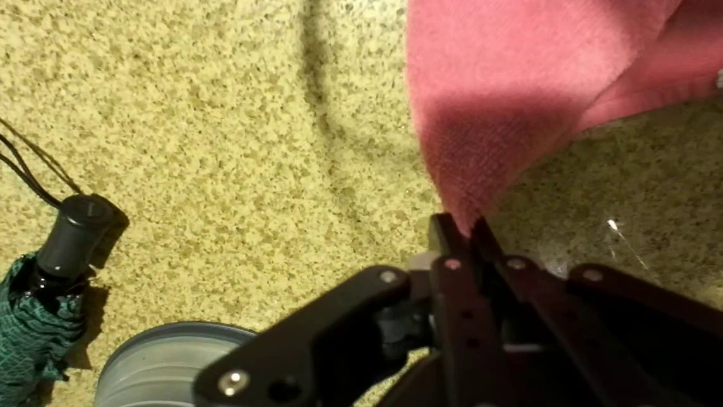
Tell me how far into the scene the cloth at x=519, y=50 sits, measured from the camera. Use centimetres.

18.1 centimetres or so.

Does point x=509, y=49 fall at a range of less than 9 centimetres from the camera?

No

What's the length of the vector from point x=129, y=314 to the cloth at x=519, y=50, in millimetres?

I'd say 382 millimetres.

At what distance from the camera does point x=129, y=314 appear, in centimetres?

It's 41.0 centimetres away.

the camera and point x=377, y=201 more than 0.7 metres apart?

No

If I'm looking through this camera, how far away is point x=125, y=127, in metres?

Roughly 0.342 metres.

